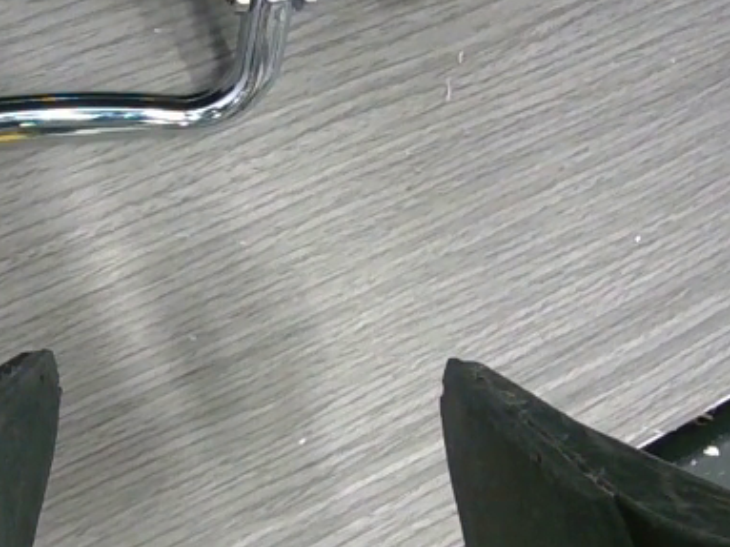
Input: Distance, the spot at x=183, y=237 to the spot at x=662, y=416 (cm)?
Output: Best guess: 15.2 cm.
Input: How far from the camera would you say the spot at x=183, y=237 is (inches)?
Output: 7.8 in.
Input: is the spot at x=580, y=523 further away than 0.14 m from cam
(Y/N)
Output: N
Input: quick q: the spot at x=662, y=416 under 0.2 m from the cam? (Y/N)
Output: N
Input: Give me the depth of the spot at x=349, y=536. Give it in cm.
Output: Roughly 21.7 cm from the viewpoint.
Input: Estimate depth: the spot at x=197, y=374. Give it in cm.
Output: Approximately 20.0 cm.
